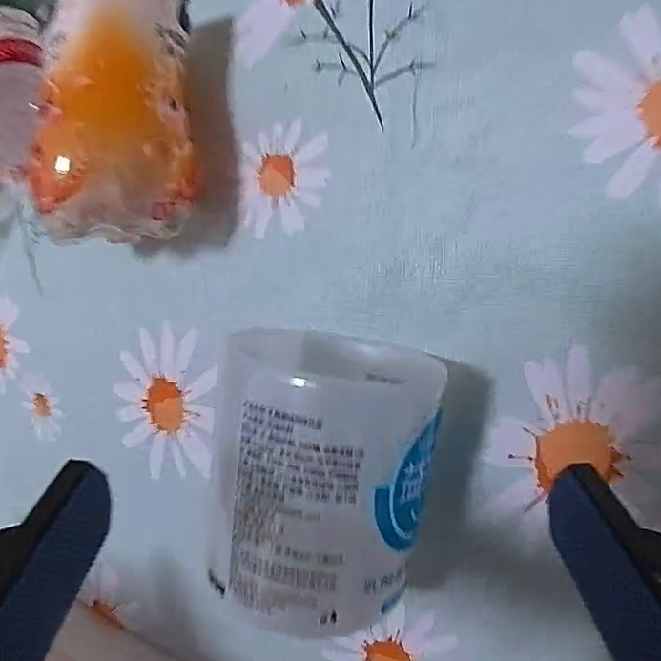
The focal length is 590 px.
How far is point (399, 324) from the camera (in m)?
0.18
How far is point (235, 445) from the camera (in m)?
0.14
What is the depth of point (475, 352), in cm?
16.8
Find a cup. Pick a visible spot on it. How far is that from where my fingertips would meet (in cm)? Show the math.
Where the fingertips would meet: at (330, 471), depth ≈ 12.9 cm
Cup: at (325, 424), depth ≈ 12.8 cm
Ahead = object depth - fingertip depth = 12.8 - 12.9 = -0.1 cm
Right of the fingertips ≈ -0.1 cm
Down from the fingertips ≈ -1.1 cm
Total distance = sqrt(ahead^2 + right^2 + down^2) = sqrt((-0.1)^2 + (-0.1)^2 + (-1.1)^2) = 1.1 cm
